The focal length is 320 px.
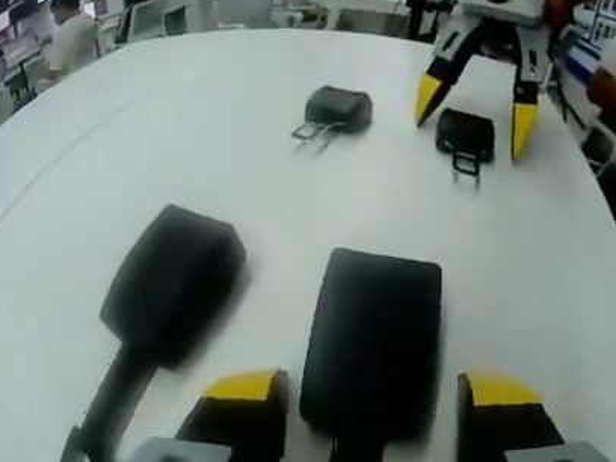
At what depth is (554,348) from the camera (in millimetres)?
122

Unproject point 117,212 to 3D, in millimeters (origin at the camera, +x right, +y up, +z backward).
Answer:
(-150, 13, -217)

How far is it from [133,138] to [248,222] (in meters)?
0.21

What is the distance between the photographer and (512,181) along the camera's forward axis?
21.9cm

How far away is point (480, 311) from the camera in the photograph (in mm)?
144

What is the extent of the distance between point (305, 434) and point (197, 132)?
276 millimetres

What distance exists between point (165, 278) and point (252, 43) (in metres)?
0.60

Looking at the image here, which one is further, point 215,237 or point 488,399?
point 215,237

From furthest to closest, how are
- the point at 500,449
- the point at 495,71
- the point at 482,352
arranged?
the point at 495,71, the point at 482,352, the point at 500,449

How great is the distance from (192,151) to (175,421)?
21.9 centimetres

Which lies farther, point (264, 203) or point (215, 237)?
point (264, 203)

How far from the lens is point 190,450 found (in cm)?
6.2

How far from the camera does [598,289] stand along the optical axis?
13.9cm

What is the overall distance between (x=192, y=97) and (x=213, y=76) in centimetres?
8.2

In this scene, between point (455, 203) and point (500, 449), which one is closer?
point (500, 449)

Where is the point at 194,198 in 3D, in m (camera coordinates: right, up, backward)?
(-0.083, 0.023, -0.221)

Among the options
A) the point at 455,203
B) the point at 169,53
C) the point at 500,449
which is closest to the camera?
the point at 500,449

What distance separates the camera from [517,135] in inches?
8.85

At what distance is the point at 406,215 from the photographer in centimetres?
19.8

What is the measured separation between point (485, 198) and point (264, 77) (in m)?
0.33

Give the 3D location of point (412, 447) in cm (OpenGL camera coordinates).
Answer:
(3.8, -8.9, -10.3)

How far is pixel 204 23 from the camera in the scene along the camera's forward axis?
3.16 meters

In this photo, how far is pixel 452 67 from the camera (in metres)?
0.24
